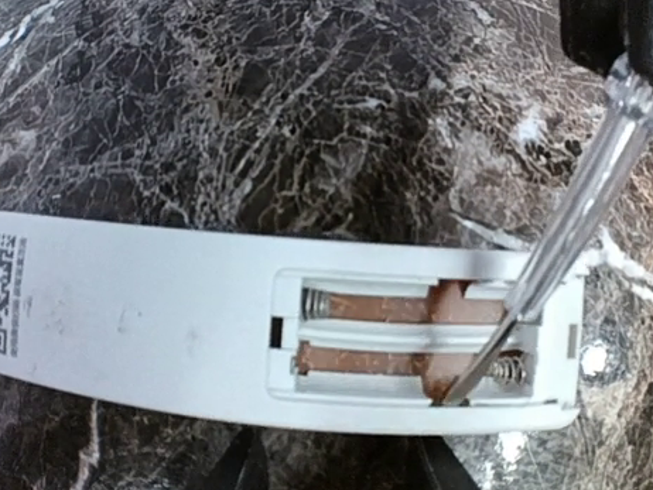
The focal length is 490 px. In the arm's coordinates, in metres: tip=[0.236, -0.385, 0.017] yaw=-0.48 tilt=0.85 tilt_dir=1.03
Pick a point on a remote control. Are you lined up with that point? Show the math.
Remote control: at (140, 324)
Spot straight below the gripper: (335, 444)
Error right in the image ≈ -0.037 m
Error up in the image ≈ 0.022 m
Image right, in the arm's axes = (cos(yaw), sin(yaw)) = (cos(-0.48), sin(-0.48)) = (0.887, -0.462)
Image up, in the arm's axes = (-sin(yaw), cos(yaw)) = (0.462, 0.887)
Move = error right × image right + error up × image up = -0.037 × (0.887, -0.462) + 0.022 × (0.462, 0.887) = (-0.023, 0.037) m
Goal = tip + move = (0.236, -0.385) + (-0.023, 0.037) = (0.213, -0.348) m
Length of the move = √((-0.023)² + 0.037²) = 0.044 m
Lined up (within 0.02 m)? 0.044 ≥ 0.02, so no
